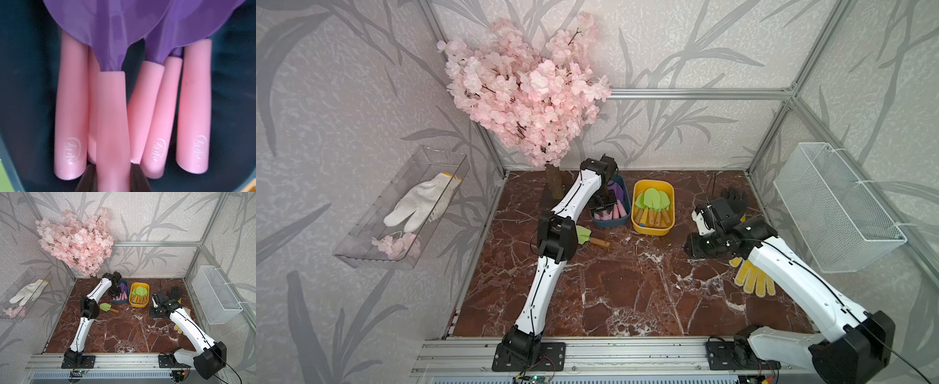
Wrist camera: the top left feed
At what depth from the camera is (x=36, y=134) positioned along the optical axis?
80 millimetres

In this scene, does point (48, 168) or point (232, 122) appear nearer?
point (48, 168)

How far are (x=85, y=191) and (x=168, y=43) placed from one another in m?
0.101

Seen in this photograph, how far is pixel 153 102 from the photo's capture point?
0.333 ft

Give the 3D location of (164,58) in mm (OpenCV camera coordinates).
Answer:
(26, -26, 101)

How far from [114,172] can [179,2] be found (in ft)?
0.342

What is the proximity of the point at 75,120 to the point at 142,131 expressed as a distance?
0.051 meters

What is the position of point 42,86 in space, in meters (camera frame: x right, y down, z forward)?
(-0.061, -0.006, 0.088)

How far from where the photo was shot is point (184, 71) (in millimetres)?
113

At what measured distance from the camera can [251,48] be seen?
0.340ft

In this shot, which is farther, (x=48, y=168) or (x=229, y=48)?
(x=229, y=48)

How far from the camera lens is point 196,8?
9.3cm

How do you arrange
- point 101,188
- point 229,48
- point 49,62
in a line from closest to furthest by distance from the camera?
point 101,188 → point 49,62 → point 229,48

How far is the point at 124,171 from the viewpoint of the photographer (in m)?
0.075

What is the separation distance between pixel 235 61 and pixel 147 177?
11.6cm

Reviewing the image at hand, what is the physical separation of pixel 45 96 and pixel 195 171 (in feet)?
0.447

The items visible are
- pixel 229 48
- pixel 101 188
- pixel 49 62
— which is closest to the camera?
pixel 101 188

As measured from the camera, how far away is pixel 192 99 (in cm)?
11.4

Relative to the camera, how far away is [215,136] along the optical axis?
12.8 cm

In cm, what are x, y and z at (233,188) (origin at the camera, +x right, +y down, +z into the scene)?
(8.0, 6.7, 11.0)

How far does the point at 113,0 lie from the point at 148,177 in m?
0.133

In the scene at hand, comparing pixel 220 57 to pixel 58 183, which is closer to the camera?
pixel 58 183

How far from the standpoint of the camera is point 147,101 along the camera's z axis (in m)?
0.099
